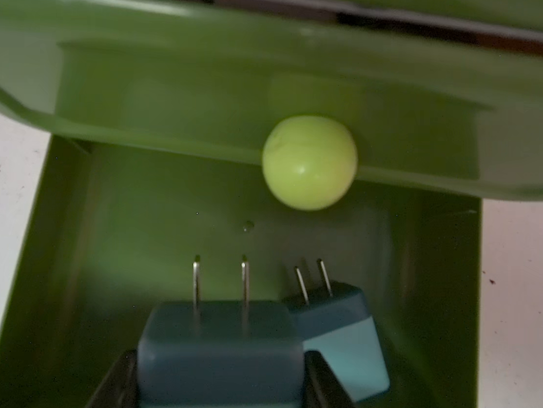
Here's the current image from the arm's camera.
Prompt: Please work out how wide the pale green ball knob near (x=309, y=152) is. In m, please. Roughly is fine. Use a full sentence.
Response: From the image, the width of the pale green ball knob near (x=309, y=152) is estimated at 0.02 m.

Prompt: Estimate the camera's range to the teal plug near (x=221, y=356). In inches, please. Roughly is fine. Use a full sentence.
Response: From the lens, the teal plug near (x=221, y=356) is about 3 in away.

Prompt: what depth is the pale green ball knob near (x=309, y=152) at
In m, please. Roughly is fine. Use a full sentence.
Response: From where the picture was taken, the pale green ball knob near (x=309, y=152) is about 0.07 m away.

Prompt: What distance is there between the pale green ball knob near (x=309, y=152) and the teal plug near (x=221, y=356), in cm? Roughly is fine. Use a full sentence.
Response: Taking depth into account, the pale green ball knob near (x=309, y=152) and the teal plug near (x=221, y=356) are 5 cm apart.

